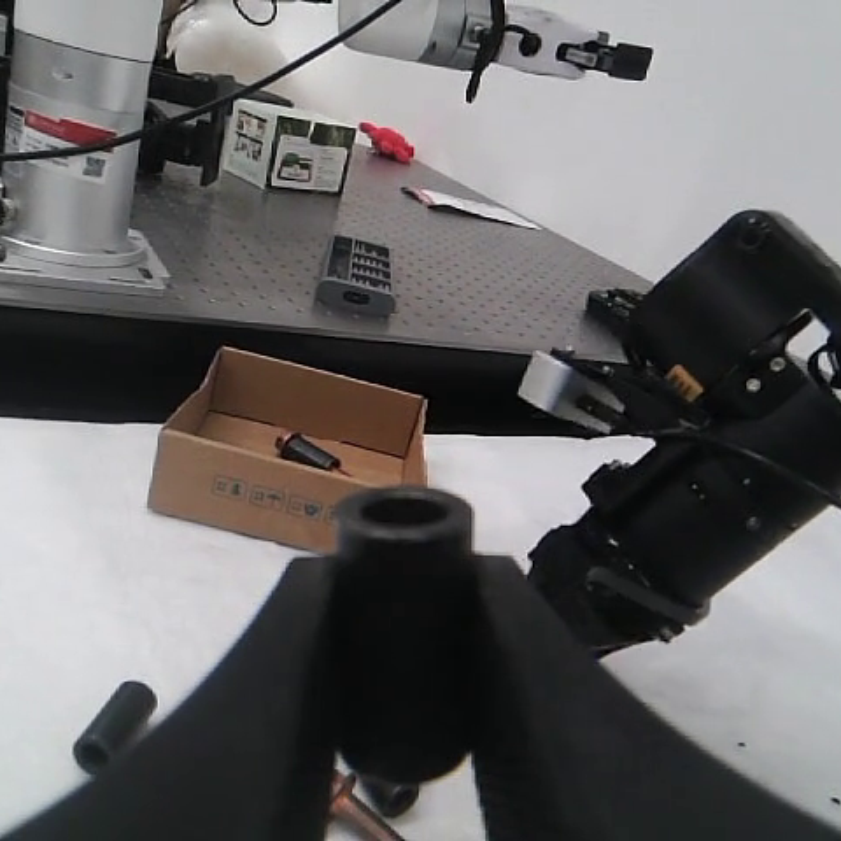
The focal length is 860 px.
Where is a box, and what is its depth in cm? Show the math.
Pixel: (279, 148)
Endpoints: (278, 188), (297, 109)
Apparent size = √((297 − 278)² + (188 − 109)²) = 81 px
Physical size ≈ 10.2 cm
Depth = focal length × physical size / apparent size = 860 × 10.2 / 81 = 108.3 cm
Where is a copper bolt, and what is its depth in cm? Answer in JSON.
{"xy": [349, 810], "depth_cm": 31.9}
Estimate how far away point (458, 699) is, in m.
0.106
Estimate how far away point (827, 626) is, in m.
0.562
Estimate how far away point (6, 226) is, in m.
0.638
